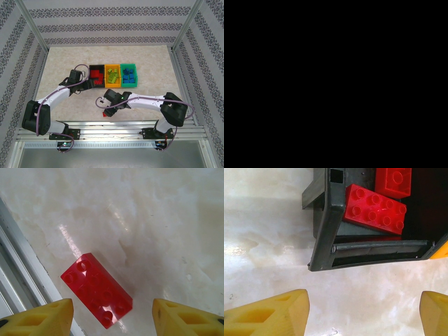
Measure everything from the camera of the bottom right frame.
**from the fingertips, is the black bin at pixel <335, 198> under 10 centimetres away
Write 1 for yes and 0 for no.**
1

